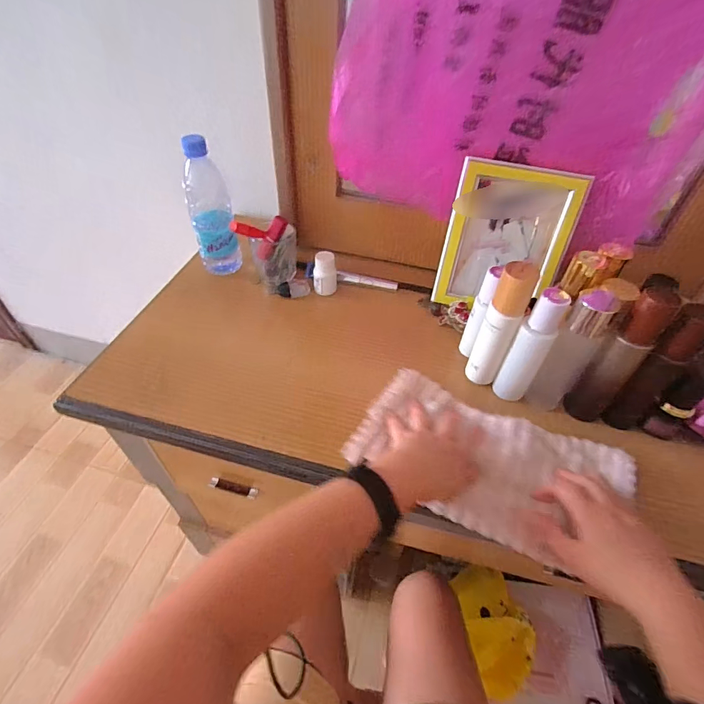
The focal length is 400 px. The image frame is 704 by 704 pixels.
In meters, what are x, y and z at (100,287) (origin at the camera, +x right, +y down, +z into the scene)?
(-1.005, -0.258, 1.608)

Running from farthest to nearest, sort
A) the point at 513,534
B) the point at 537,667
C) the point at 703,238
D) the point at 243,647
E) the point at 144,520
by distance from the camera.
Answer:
the point at 144,520 > the point at 537,667 > the point at 703,238 > the point at 513,534 > the point at 243,647

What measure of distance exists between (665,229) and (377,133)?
0.431 m

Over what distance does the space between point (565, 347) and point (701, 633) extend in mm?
278

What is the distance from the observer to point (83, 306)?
1.594 metres

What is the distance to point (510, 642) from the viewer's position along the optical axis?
0.788m

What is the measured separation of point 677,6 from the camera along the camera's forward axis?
1.358 ft

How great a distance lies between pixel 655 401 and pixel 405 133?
18.24 inches

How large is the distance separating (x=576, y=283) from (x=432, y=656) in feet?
1.652

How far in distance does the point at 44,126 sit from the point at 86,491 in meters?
1.124

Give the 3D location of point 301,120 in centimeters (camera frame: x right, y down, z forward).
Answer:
(-7.3, -33.7, 58.5)

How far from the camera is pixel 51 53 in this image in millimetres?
1155

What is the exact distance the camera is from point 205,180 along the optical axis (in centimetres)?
59.3

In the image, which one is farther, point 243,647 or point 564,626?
point 564,626

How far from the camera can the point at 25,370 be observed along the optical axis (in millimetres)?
1492

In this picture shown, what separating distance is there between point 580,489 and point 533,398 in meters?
0.165

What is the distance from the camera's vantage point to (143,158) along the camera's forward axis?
57.96 inches

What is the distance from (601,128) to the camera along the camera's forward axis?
507mm

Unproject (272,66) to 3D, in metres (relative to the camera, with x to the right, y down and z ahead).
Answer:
(-0.105, -0.376, 0.531)

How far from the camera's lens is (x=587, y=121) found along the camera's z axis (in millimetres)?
507

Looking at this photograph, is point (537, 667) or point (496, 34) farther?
point (537, 667)

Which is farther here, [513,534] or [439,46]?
[439,46]

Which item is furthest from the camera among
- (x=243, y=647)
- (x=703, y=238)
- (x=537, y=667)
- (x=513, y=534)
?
(x=537, y=667)
